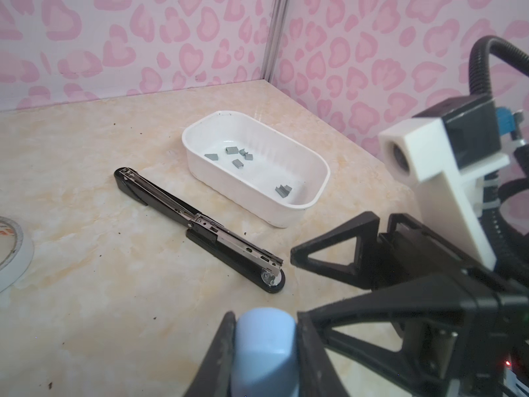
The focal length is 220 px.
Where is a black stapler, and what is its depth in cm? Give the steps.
Position in the image: (196, 220)
Edge pixels: (118, 168), (284, 283)
Size in the image = √((284 − 118)² + (283 − 168)²) = 202 px
Actual size ≈ 28.7 cm
Depth = focal length × actual size ÷ size in the image = 220 × 28.7 ÷ 202 = 31.3 cm
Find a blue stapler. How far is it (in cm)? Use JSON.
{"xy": [265, 346], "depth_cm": 7.4}
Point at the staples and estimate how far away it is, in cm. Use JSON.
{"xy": [230, 150], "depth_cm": 45.8}
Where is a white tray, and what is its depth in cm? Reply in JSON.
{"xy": [258, 206], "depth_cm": 34.8}
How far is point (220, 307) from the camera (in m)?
0.27
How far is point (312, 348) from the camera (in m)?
0.07
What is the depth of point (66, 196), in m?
0.32
